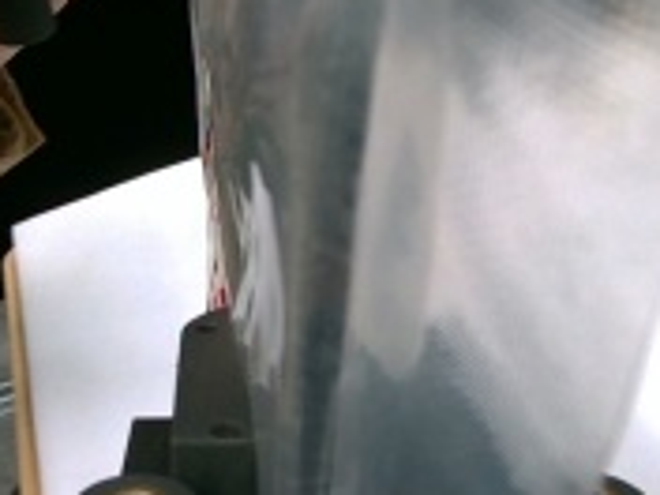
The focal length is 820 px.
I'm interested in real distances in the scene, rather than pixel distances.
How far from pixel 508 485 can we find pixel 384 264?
0.070 feet

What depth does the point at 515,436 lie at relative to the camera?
63 millimetres

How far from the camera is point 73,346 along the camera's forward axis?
44.1 cm

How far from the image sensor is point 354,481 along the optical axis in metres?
0.063

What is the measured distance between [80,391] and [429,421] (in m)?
0.382

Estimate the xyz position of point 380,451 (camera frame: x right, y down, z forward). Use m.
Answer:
(0.004, 0.016, 0.062)

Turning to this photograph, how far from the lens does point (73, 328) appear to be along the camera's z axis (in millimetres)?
456

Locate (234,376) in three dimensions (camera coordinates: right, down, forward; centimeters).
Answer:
(-1.1, 1.5, 9.3)

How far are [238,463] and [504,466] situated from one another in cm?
2.8

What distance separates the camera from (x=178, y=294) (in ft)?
1.521

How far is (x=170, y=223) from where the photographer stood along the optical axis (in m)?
0.524

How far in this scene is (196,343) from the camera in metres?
0.106

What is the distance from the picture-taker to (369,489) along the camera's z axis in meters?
0.063

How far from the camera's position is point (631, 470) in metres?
0.323

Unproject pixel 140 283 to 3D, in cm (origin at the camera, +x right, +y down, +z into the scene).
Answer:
(-11.4, 2.1, 47.9)
